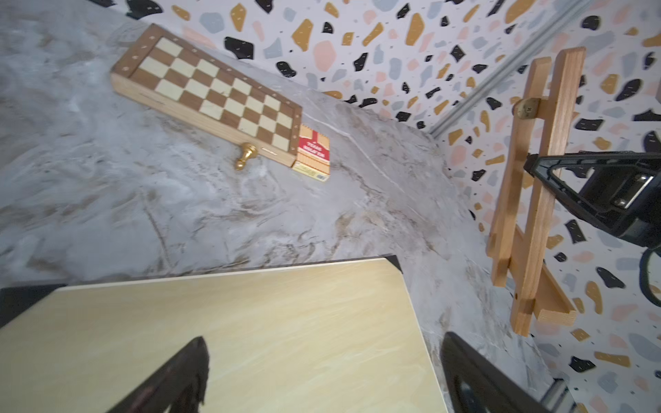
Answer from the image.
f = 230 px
Q: If I'm looking through this camera, how far away is the surface at x=340, y=164? Measure in cm. Reply in plain English.
A: In camera coordinates, the surface at x=340, y=164 has a depth of 46.1 cm.
Q: If I'm looking through this camera, how far away is the bottom ledge at x=551, y=307? Measure in cm. Reply in plain English.
A: In camera coordinates, the bottom ledge at x=551, y=307 has a depth of 24.2 cm.
Q: If I'm looking through this camera, how far away is the surface at x=170, y=239? Measure in cm. Reply in plain English.
A: In camera coordinates, the surface at x=170, y=239 has a depth of 25.1 cm.
Q: If I'm looking through this camera, how far away is the surface at x=337, y=46? Measure in cm. Reply in plain English.
A: In camera coordinates, the surface at x=337, y=46 has a depth of 49.9 cm.
